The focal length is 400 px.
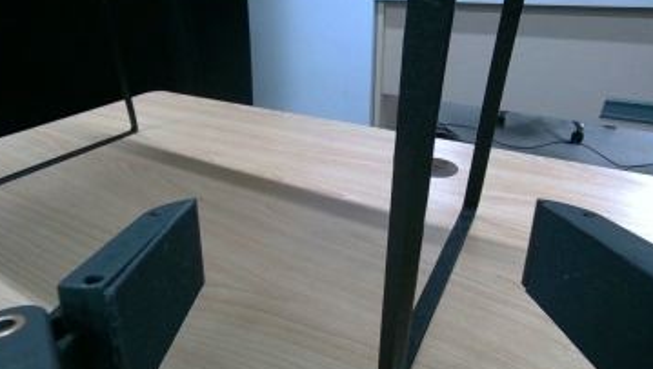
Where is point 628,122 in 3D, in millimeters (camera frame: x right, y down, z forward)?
(923, -189, 1198)

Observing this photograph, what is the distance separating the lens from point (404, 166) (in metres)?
0.11

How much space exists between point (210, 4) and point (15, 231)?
0.96 metres

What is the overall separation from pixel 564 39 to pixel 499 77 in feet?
3.92

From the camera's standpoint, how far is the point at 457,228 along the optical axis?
0.28m

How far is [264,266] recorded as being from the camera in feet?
0.81

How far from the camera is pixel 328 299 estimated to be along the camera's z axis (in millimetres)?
221

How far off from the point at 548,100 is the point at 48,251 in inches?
55.31

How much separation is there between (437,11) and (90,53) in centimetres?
71.0

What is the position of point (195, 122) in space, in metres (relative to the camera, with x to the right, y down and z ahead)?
(-0.158, -0.075, 0.481)

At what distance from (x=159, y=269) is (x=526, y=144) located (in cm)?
246.8

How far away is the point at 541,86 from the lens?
1276mm

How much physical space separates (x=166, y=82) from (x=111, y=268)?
1.10 metres

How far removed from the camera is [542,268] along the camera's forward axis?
0.09 metres

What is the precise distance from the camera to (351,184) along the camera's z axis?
0.34 m

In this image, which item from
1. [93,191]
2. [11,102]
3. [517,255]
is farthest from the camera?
[11,102]

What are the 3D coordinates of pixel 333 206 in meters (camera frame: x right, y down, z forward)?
(0.006, 0.017, 0.308)

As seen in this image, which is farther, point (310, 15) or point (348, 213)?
point (310, 15)

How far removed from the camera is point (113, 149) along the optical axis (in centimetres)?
40.9

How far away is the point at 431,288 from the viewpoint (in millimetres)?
226

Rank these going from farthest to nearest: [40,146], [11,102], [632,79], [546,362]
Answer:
[632,79], [11,102], [40,146], [546,362]

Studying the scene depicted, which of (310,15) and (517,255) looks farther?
(310,15)

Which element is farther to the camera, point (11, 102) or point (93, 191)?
point (11, 102)
